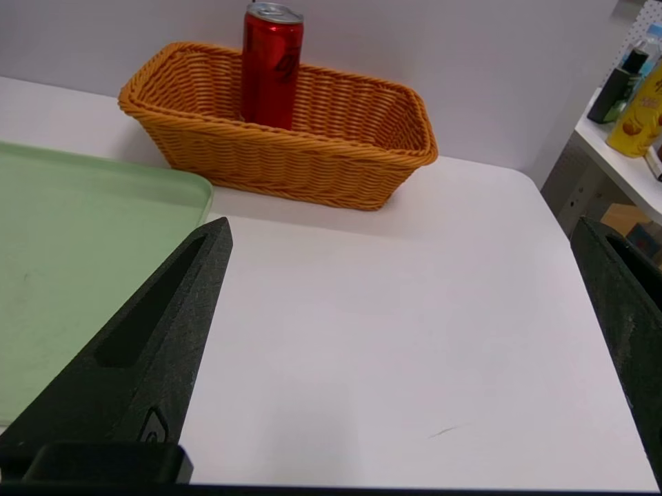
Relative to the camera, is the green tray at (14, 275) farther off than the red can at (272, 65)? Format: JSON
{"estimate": false}
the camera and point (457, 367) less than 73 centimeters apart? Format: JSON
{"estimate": true}
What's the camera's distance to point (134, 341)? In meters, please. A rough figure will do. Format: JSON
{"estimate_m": 0.08}
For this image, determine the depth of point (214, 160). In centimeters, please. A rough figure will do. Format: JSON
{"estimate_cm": 44}
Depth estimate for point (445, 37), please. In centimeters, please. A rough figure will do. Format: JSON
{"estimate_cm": 52}
